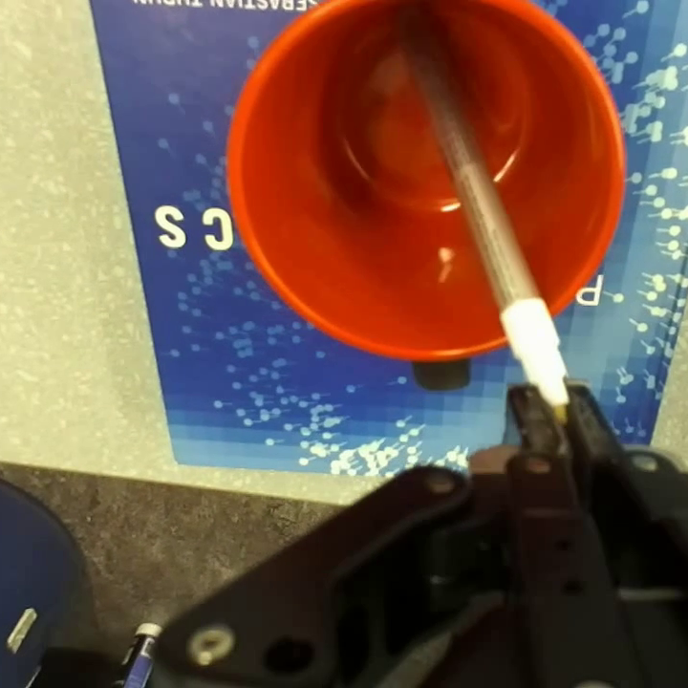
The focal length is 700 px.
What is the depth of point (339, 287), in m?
0.195
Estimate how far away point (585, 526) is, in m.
0.102
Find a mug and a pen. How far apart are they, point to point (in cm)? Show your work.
Mug: at (377, 276), depth ≈ 20.9 cm
Pen: at (534, 340), depth ≈ 16.3 cm
Difference in the image plane ≈ 4.4 cm
Depth difference = 20.9 - 16.3 = 4.6 cm
Straight-line distance = √(difference in the image plane² + depth difference²) = √(4.4² + 4.6²) = 6.4 cm
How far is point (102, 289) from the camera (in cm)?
31.4
